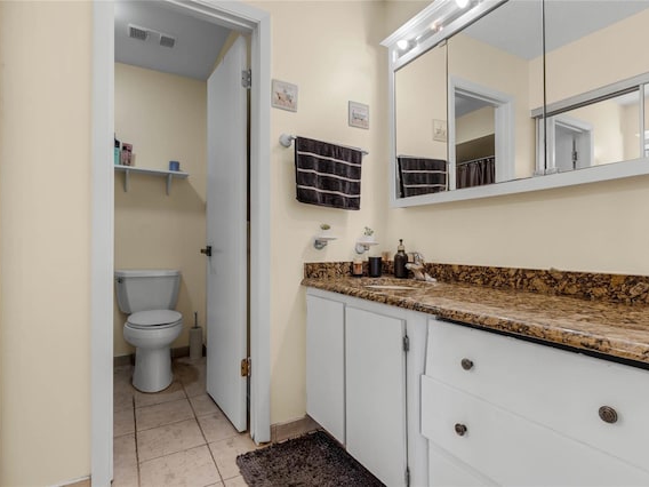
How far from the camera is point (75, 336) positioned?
1.38 metres

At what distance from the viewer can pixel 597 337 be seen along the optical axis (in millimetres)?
679

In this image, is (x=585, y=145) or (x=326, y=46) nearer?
(x=585, y=145)

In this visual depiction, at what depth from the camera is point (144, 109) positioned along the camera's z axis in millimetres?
3011

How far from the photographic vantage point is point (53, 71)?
52.8 inches

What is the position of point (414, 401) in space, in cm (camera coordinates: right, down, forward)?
(29, 52, 112)

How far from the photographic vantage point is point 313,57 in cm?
190

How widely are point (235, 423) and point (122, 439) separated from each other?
57cm

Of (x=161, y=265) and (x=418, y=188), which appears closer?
(x=418, y=188)

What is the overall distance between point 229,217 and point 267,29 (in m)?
1.00

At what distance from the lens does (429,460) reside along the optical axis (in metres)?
1.10

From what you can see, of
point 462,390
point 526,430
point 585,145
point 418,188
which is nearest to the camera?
point 526,430

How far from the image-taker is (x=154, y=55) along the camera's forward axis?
2812 mm

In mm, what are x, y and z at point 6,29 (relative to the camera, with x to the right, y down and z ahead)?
(-1179, -793, 1274)

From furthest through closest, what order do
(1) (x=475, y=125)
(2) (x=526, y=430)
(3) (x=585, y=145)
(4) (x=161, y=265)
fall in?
(4) (x=161, y=265) > (1) (x=475, y=125) > (3) (x=585, y=145) > (2) (x=526, y=430)

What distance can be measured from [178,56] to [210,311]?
2.11 metres

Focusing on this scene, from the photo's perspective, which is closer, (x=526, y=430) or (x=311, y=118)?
(x=526, y=430)

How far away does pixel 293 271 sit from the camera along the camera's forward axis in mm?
1812

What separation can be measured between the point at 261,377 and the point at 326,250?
29.0 inches

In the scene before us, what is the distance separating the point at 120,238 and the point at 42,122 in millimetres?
1702

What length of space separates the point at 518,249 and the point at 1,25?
7.14 ft

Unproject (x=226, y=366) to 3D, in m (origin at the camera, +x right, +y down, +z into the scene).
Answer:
(-0.57, 0.71, 1.99)

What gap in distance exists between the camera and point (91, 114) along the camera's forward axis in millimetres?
1401
